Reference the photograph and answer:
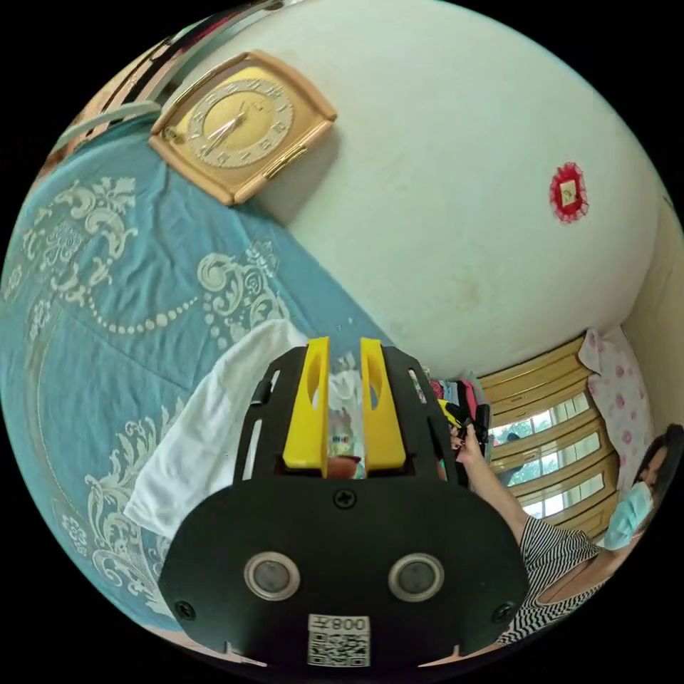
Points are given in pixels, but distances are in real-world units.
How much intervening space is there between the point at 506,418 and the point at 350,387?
213.8 centimetres

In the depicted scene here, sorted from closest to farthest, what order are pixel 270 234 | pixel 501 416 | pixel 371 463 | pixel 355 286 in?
1. pixel 371 463
2. pixel 270 234
3. pixel 355 286
4. pixel 501 416

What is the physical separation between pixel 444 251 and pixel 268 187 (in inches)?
32.60

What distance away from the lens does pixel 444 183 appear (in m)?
0.567

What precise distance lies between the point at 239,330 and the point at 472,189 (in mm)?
989

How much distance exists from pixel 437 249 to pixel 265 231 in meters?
0.765

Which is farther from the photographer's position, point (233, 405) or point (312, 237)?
point (312, 237)

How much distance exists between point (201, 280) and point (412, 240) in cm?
84.3

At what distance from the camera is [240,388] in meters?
0.399

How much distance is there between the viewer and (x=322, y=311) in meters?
0.793

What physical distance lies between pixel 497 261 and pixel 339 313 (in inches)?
35.69

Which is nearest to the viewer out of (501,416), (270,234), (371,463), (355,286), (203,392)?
(371,463)

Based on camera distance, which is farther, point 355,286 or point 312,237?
point 355,286

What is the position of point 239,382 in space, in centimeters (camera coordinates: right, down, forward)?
(-23.5, 8.0, 40.1)

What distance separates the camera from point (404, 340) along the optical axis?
4.923 ft

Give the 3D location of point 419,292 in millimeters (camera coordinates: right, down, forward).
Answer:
(420, -312, 1080)

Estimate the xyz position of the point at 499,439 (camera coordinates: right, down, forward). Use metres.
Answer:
(1.757, 1.064, 1.729)

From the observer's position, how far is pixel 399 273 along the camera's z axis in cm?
97.5

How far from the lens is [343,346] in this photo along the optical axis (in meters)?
0.841

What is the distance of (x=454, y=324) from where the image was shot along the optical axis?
51.66 inches

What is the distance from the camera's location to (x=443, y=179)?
0.557 metres

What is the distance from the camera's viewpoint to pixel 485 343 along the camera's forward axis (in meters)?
1.517

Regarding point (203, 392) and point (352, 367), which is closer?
point (203, 392)
